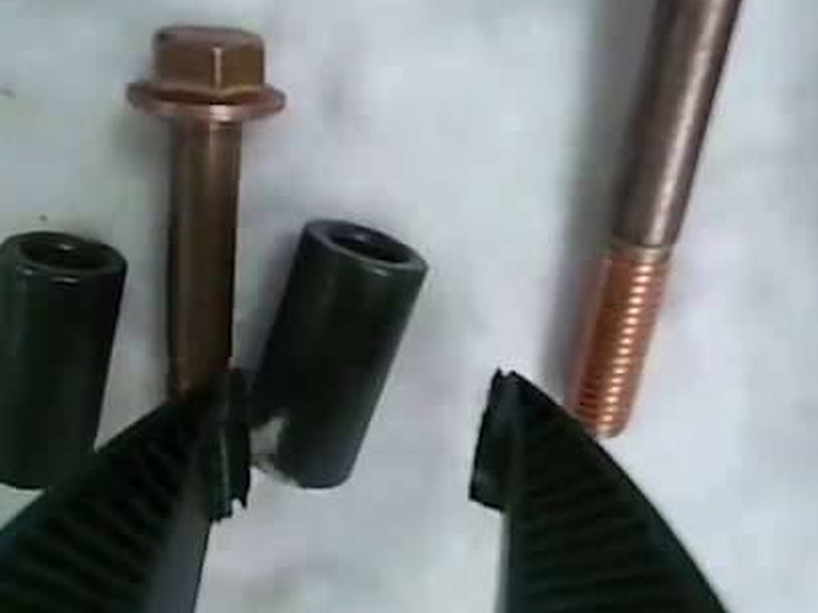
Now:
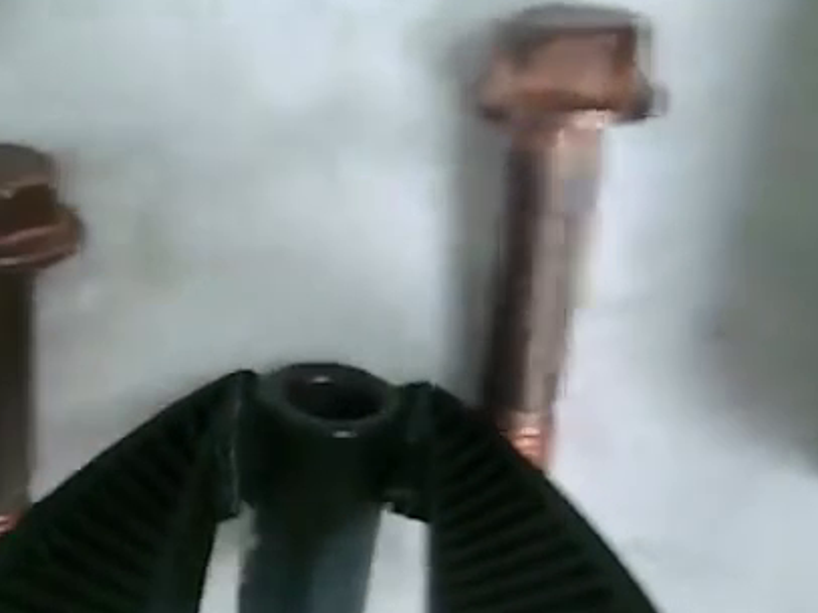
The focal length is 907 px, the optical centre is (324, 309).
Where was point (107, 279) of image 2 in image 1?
[294, 141]
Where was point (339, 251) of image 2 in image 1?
[501, 100]
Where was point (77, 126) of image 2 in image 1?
[271, 2]
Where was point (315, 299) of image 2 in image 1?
[479, 148]
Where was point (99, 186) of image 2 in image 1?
[289, 56]
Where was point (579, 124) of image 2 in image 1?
out of view
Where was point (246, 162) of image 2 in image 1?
[418, 24]
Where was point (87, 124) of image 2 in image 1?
out of view
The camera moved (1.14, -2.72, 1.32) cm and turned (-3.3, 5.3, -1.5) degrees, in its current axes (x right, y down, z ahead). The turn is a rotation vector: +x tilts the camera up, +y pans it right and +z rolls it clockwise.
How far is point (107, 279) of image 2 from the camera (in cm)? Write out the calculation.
Same point in image 1: (294, 141)
Lens distortion: small
With the camera's turn undone = (294, 141) rotated by (3.3, -5.3, 1.5) degrees = (214, 83)
Parallax in y = 83 − 279 = -196 px
Pixels from centre = 83 − 309 = -226 px
Depth = (focal length × move down − pixels from centre × move ahead) ÷ parallax = (907 × (-2.72) − (-226) × 1.32) ÷ (-196) = (-2467.04 − (-298.32)) ÷ (-196) = -2168.72 ÷ (-196) = 11.1 cm
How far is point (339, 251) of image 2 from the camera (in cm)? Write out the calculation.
Same point in image 1: (501, 100)
Lens distortion: small
With the camera's turn undone = (501, 100) rotated by (3.3, -5.3, 1.5) degrees = (423, 51)
Parallax in y = 51 − 251 = -200 px
Pixels from centre = 51 − 309 = -258 px
Depth = (focal length × move down − pixels from centre × move ahead) ÷ parallax = (907 × (-2.72) − (-258) × 1.32) ÷ (-200) = (-2467.04 − (-340.56)) ÷ (-200) = -2126.48 ÷ (-200) = 10.6 cm
